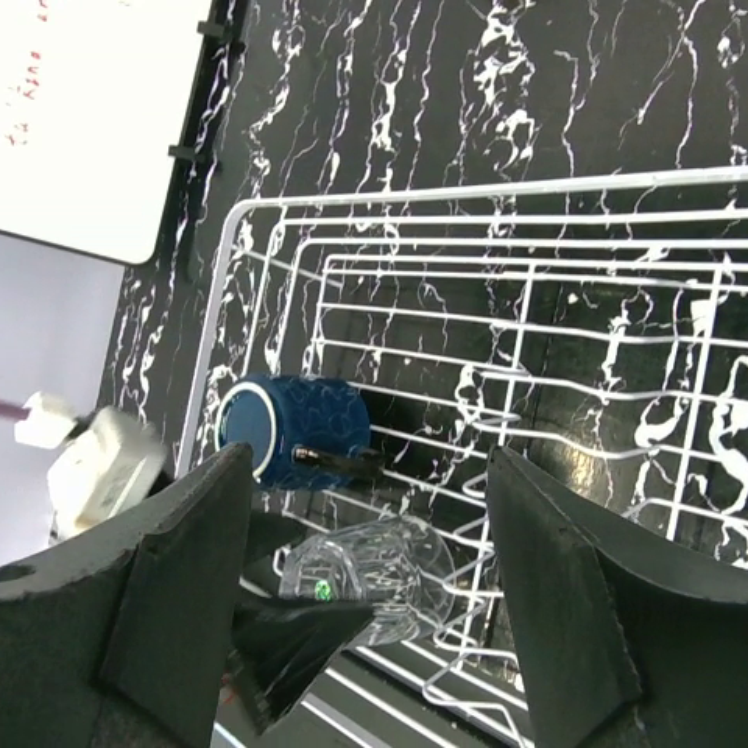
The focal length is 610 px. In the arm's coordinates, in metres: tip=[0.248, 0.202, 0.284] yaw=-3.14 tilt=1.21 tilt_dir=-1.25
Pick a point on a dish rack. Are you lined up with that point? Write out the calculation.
Dish rack: pixel (655, 338)
Where the gripper would land if it went straight down: (667, 494)
Offset right in the image ≈ 0.004 m
Offset up in the image ≈ 0.091 m
Image right, in the arm's axes = (cos(yaw), sin(yaw)) = (cos(-3.14), sin(-3.14)) = (-1.000, -0.002)
Image up, in the arm's axes = (-sin(yaw), cos(yaw)) = (0.002, -1.000)
Move = offset right × image right + offset up × image up = 0.004 × (-1.000, -0.002) + 0.091 × (0.002, -1.000) = (-0.004, -0.091) m
Goal = tip + move = (0.248, 0.202) + (-0.004, -0.091) = (0.244, 0.111) m
Length of the move = √((-0.004)² + (-0.091)²) = 0.091 m
Lined up (within 0.02 m)? 0.091 ≥ 0.02, so no
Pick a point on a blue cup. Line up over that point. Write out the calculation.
Blue cup: pixel (306, 427)
Where the gripper would land if it went straight down: (667, 494)
Offset right in the image ≈ -0.203 m
Offset up in the image ≈ 0.048 m
Image right, in the arm's axes = (cos(yaw), sin(yaw)) = (cos(-3.14), sin(-3.14)) = (-1.000, -0.002)
Image up, in the arm's axes = (-sin(yaw), cos(yaw)) = (0.002, -1.000)
Move = offset right × image right + offset up × image up = -0.203 × (-1.000, -0.002) + 0.048 × (0.002, -1.000) = (0.203, -0.048) m
Goal = tip + move = (0.248, 0.202) + (0.203, -0.048) = (0.451, 0.154) m
Length of the move = √(0.203² + (-0.048)²) = 0.209 m
Lined up before the move (within 0.02 m)? 0.209 ≥ 0.02, so no
